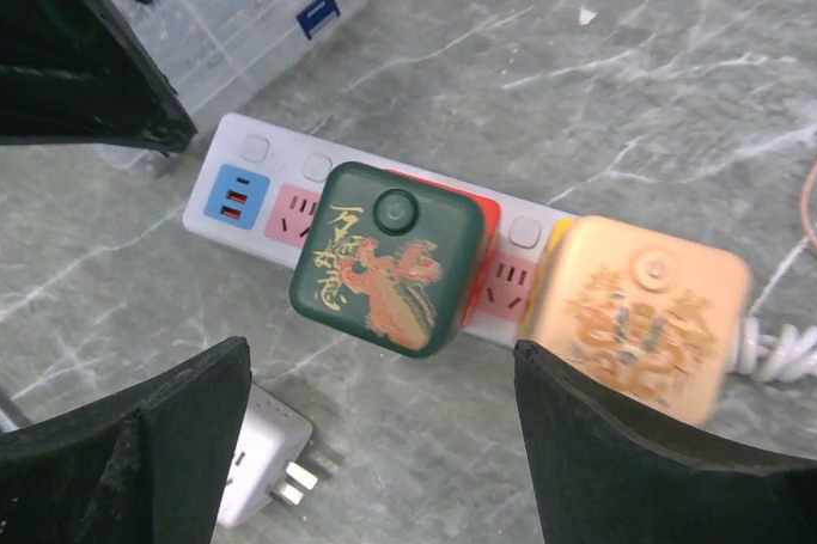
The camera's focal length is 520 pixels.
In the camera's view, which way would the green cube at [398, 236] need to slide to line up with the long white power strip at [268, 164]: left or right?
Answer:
left
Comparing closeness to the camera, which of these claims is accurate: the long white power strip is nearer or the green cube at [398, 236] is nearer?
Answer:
the green cube is nearer
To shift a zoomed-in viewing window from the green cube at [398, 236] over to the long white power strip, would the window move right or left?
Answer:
left
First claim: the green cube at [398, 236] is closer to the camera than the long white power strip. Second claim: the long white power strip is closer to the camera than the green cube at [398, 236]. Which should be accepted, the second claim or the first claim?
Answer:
the first claim
